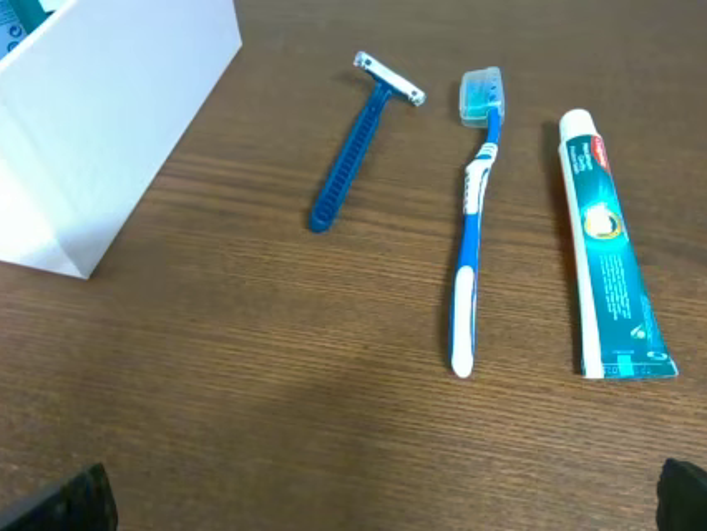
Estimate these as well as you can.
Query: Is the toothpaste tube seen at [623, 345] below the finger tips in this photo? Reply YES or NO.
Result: NO.
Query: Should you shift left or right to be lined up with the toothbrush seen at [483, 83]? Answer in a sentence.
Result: The toothbrush seen at [483, 83] lies to the gripper's right.
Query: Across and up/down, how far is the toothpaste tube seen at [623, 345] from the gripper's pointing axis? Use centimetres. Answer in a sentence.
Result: The sideways and vertical offset from the gripper's axis to the toothpaste tube seen at [623, 345] is 9.7 cm right and 3.4 cm down.
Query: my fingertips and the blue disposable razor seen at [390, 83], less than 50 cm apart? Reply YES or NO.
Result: YES.
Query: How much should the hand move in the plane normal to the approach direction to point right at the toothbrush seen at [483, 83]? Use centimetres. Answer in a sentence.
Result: To center the toothbrush seen at [483, 83] on the tool axis, the gripper moves 6.0 cm right and 5.5 cm up.
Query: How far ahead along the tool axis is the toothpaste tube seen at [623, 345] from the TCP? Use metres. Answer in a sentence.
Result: Along the gripper's pointing direction, the toothpaste tube seen at [623, 345] lies ahead of the fingertips by 0.113 m.
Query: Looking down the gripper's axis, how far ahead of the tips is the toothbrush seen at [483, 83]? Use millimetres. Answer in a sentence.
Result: The gripper's remaining advance to be level with the toothbrush seen at [483, 83] is 250 mm.
